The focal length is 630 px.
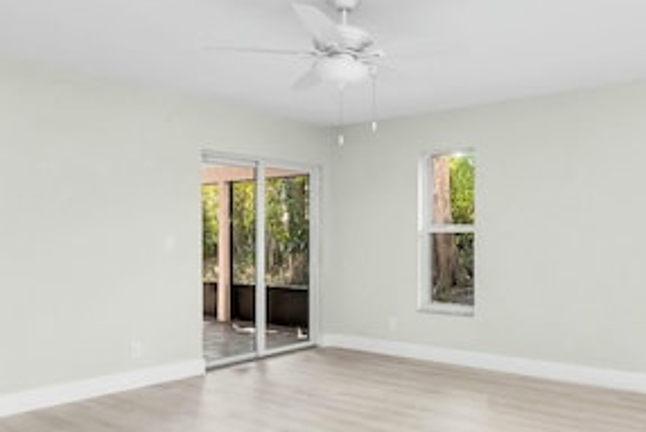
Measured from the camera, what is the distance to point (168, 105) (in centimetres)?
582

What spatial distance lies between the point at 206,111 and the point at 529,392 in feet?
12.5

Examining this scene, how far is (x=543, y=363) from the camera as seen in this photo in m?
5.32

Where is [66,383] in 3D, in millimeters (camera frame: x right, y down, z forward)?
(-1897, 1289, 5082)

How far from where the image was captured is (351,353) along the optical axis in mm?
6683

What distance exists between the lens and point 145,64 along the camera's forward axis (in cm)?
490

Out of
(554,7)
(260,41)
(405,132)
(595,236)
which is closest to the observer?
(554,7)

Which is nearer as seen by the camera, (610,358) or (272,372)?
(610,358)

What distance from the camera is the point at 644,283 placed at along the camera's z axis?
4.70 metres

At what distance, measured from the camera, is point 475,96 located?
219 inches

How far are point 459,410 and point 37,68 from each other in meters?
3.99

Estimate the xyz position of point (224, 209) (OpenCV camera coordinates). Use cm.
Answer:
(-105, -6, 742)

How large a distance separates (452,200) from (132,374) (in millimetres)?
3370

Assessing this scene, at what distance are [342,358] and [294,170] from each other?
210 cm

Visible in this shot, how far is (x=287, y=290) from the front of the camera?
25.6 ft

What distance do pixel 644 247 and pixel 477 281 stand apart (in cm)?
163

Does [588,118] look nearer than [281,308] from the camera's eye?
Yes

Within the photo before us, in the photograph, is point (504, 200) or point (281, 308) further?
point (281, 308)

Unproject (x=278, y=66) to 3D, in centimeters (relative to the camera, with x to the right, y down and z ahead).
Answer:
(-28, -108, 476)

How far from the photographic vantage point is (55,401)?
16.4ft

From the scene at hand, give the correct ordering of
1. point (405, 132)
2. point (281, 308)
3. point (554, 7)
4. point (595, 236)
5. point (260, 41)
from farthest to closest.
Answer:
1. point (281, 308)
2. point (405, 132)
3. point (595, 236)
4. point (260, 41)
5. point (554, 7)

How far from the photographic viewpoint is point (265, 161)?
6.61 m

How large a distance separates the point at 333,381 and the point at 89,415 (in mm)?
1880
